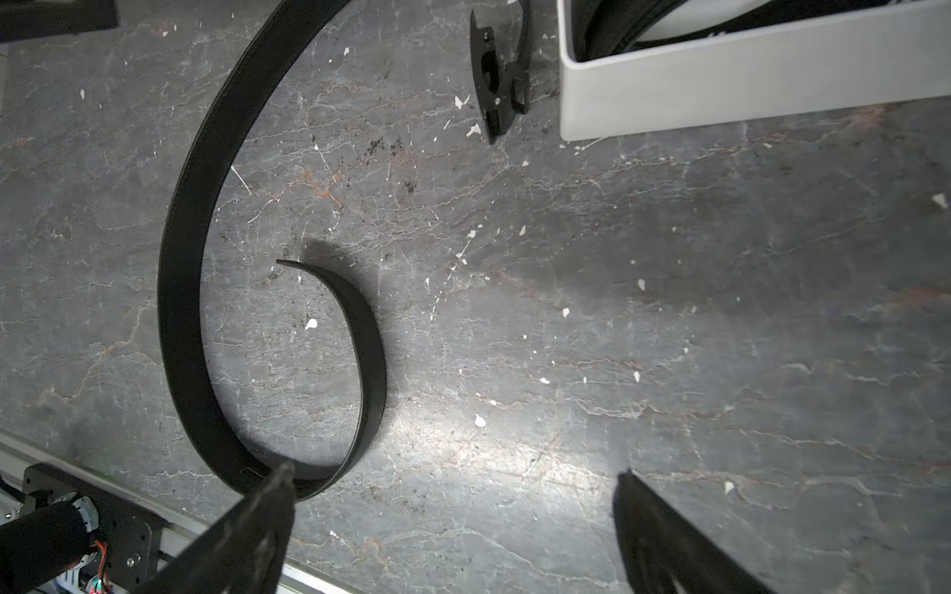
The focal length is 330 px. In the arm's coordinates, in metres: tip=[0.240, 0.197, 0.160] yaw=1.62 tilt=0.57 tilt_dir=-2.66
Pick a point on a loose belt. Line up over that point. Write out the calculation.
Loose belt: at (179, 308)
Spot straight below the gripper: (518, 383)
Error right in the picture ≈ -0.311 m
Error up in the picture ≈ 0.049 m
Picture right, in the arm's axes = (cos(yaw), sin(yaw)) = (cos(1.62), sin(1.62)) = (-0.049, 0.999)
Picture up, in the arm's axes = (-sin(yaw), cos(yaw)) = (-0.999, -0.049)
Move = error right × picture right + error up × picture up = -0.311 × (-0.049, 0.999) + 0.049 × (-0.999, -0.049) = (-0.034, -0.313) m
New position = tip + move = (0.240, 0.197) + (-0.034, -0.313) = (0.206, -0.116) m
Distance to move = √((-0.034)² + (-0.313)²) = 0.315 m
Lined up before moving (within 0.02 m)? 0.315 ≥ 0.02, so no
